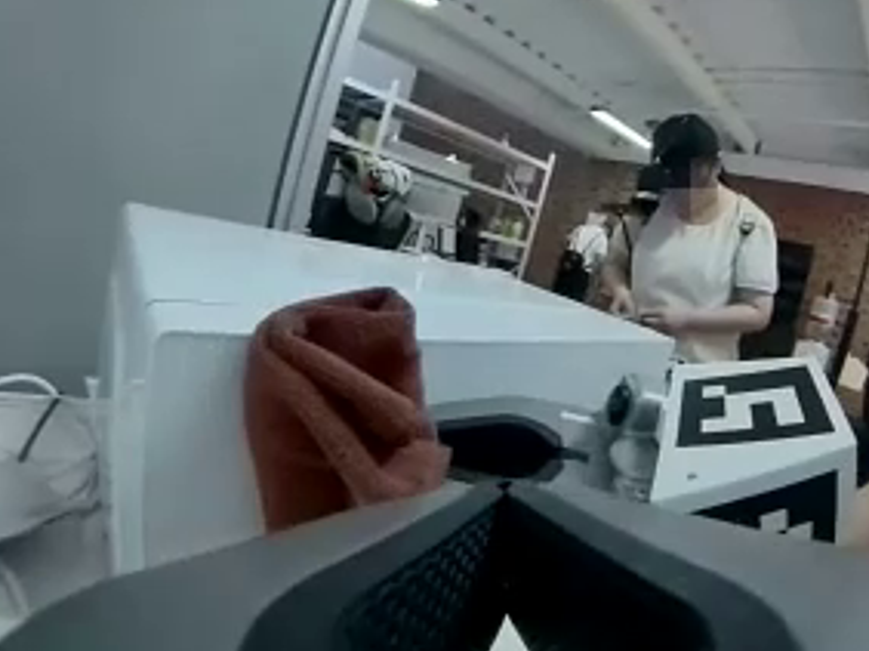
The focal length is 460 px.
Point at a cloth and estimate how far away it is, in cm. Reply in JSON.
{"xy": [334, 402], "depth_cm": 15.1}
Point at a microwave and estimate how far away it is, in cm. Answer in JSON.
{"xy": [186, 427], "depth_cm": 15.1}
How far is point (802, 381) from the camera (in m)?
0.15
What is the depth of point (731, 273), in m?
1.20
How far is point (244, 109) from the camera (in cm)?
59.9
